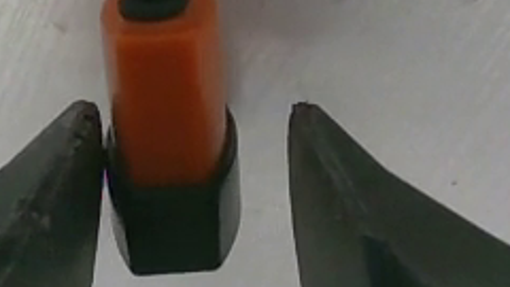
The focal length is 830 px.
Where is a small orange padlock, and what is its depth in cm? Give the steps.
Position in the image: (171, 143)
Endpoints: (105, 47), (220, 43)
Size in pixels = sqrt((220 - 105)^2 + (47 - 43)^2) = 115 px
Actual size: about 1.8 cm
Depth = focal length * actual size / size in pixels = 830 * 1.8 / 115 = 13.0 cm
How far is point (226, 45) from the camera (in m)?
0.171
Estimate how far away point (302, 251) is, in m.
0.131
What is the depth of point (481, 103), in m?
0.176
